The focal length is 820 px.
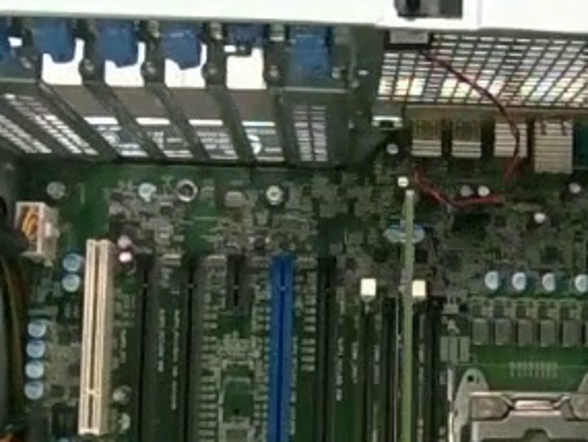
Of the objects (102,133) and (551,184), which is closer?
(102,133)

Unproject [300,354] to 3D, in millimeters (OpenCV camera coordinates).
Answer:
(3, 61, 367)

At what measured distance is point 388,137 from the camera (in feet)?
1.25

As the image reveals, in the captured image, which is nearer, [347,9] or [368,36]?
[347,9]

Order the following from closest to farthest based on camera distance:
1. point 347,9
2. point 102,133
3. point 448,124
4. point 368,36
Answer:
point 347,9 → point 368,36 → point 102,133 → point 448,124

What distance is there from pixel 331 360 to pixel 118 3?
0.19 meters

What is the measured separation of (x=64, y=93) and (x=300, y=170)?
12.2 centimetres

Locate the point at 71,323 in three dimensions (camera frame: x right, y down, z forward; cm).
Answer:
(-10.0, 4.7, 37.4)

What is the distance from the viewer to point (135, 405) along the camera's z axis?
1.181 ft

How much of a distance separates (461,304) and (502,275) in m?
0.02

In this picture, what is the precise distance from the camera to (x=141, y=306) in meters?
0.37

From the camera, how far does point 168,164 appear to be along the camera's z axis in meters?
0.39

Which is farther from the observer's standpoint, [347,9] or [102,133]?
[102,133]

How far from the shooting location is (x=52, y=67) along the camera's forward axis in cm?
28.3

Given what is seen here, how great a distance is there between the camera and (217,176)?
38.5 centimetres

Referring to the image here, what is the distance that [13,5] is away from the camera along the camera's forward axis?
240mm

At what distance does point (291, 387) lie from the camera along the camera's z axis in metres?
0.36

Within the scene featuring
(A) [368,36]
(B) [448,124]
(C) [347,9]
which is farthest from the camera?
(B) [448,124]

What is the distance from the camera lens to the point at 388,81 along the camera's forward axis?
32.6 cm

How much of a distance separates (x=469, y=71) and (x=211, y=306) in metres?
0.15

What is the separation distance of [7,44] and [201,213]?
0.424ft

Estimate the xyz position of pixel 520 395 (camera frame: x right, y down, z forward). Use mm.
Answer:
(103, 79, 355)

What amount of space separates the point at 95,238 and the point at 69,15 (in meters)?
0.16
